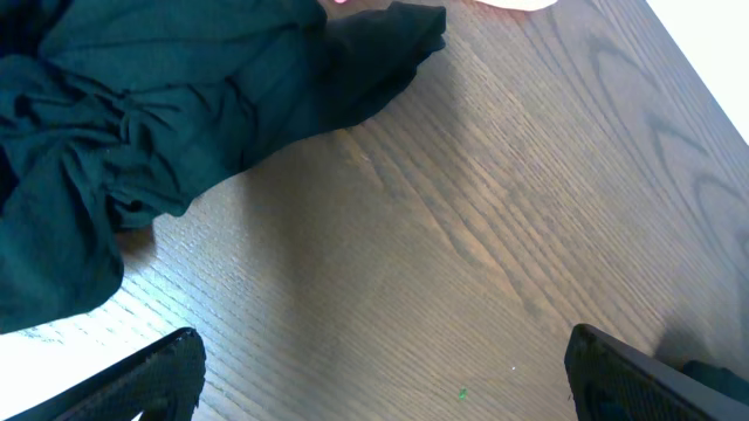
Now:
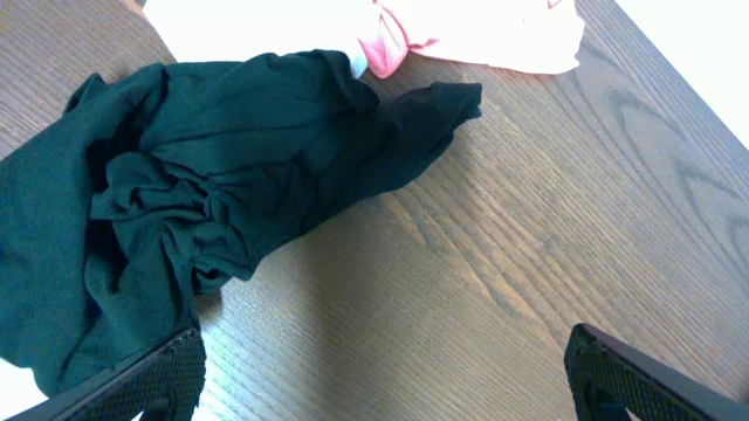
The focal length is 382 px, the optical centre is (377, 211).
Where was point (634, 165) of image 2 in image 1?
[607, 115]
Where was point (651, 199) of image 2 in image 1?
[621, 151]
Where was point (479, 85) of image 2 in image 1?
[442, 11]
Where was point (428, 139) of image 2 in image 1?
[382, 64]
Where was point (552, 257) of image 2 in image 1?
[517, 206]
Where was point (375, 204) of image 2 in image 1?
[328, 141]
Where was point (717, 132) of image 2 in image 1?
[693, 86]
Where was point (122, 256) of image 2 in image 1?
[13, 176]
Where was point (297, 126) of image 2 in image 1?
[230, 41]
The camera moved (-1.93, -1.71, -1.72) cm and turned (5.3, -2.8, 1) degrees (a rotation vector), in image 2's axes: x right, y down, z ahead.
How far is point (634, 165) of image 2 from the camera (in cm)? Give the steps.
In image 1: (607, 115)
Lens distortion: small
With the camera's turn undone = (607, 115) rotated by (-5.3, 2.8, -1) degrees = (627, 145)
Disparity in y = 145 - 165 = -20 px
Pixels from centre = 145 - 211 = -66 px
Depth = (focal length * move down - pixels from centre * move ahead) / disparity = (382 * (-1.71) - (-66) * (-1.72)) / (-20) = (-653.22 - 113.52) / (-20) = -766.74 / (-20) = 38.3 cm
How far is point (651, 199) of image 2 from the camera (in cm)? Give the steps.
In image 1: (621, 151)
Lens distortion: small
With the camera's turn undone = (621, 151) rotated by (-5.3, 2.8, -1) degrees = (644, 181)
Disparity in y = 181 - 199 = -18 px
Pixels from centre = 181 - 211 = -30 px
Depth = (focal length * move down - pixels from centre * move ahead) / disparity = (382 * (-1.71) - (-30) * (-1.72)) / (-18) = (-653.22 - 51.6) / (-18) = -704.82 / (-18) = 39.2 cm
